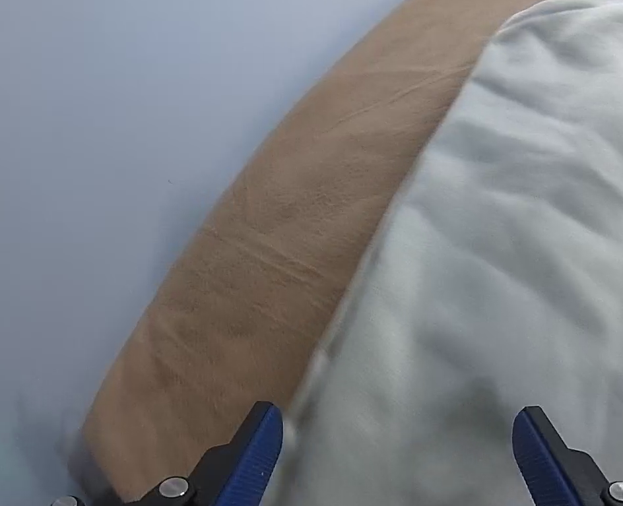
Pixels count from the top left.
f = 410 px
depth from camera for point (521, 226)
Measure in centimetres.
approximately 15.0 centimetres
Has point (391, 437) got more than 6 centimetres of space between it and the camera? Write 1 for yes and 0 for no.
1
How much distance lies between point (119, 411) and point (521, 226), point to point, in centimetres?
approximately 29.1 centimetres
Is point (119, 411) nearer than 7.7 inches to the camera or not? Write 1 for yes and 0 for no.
0
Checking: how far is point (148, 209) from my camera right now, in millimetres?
approximately 292 millimetres
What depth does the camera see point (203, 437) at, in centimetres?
approximately 21.6 centimetres
